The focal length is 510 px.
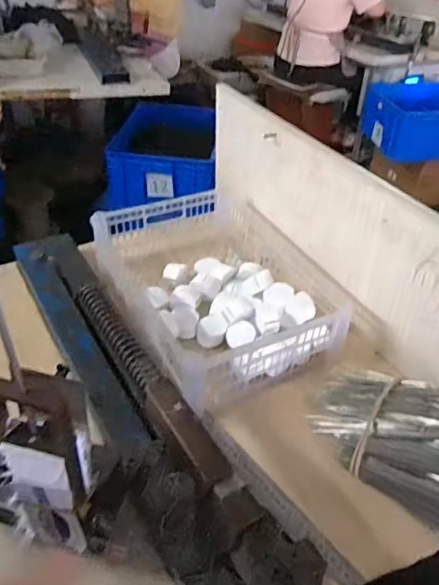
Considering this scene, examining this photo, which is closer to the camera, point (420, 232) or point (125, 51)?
point (420, 232)

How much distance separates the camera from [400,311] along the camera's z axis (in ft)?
2.455

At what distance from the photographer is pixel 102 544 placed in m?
0.514

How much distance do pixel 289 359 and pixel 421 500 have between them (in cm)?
25.9

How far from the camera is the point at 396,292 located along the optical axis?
739 millimetres

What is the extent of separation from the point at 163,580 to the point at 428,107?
2560mm

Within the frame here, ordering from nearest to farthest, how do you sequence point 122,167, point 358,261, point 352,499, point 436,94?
point 352,499 < point 358,261 < point 122,167 < point 436,94

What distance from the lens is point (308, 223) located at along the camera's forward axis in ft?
2.885

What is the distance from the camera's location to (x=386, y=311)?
777 millimetres

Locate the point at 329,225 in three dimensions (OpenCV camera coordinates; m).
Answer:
(0.183, -0.111, 0.832)

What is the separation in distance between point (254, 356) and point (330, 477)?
0.186 meters

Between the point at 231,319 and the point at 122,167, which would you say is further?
the point at 122,167

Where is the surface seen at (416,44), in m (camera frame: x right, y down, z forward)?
(1.013, -1.268, 2.505)

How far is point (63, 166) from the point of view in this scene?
2695 mm

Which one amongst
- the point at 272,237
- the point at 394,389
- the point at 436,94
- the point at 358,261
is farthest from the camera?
the point at 436,94

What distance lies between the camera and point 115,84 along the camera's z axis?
6.278ft

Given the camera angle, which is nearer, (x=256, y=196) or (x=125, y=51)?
(x=256, y=196)

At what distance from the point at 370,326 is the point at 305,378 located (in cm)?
15.2

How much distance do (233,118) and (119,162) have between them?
45.78 inches

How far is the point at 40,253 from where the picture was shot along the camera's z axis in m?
0.944

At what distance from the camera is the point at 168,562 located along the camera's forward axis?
54.3 centimetres

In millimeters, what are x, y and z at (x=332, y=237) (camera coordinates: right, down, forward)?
(190, -92, 837)

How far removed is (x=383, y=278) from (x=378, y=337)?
0.118m
